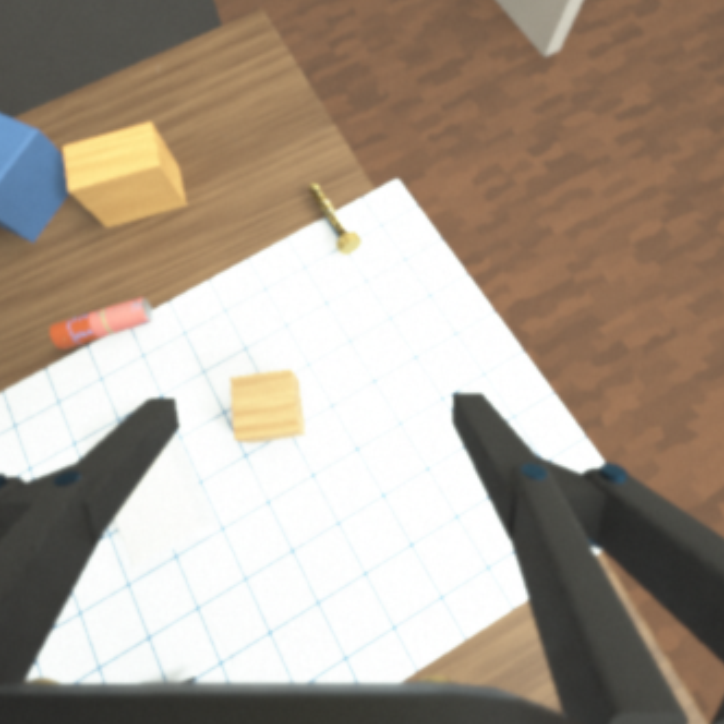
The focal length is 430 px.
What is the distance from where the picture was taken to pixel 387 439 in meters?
0.22

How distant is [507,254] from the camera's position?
1169mm

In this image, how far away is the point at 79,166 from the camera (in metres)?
0.22

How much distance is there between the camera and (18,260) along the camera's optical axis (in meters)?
0.24

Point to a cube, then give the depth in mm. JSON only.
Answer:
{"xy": [267, 406], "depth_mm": 194}

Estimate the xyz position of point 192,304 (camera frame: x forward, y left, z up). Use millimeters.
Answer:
(237, 95, 33)

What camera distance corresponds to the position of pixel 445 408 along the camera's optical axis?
8.79 inches

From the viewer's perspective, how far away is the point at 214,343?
23.1 cm

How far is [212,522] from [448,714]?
0.20 meters

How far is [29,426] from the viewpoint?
22.1 cm

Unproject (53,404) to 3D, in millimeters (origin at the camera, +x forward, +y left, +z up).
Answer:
(223, 166, -23)

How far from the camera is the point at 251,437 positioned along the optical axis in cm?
19.1

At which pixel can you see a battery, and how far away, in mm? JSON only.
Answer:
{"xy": [101, 323], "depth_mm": 220}

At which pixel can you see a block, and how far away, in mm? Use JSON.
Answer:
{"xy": [125, 175], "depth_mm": 216}

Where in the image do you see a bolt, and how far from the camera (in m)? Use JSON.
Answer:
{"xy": [345, 238], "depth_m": 0.230}
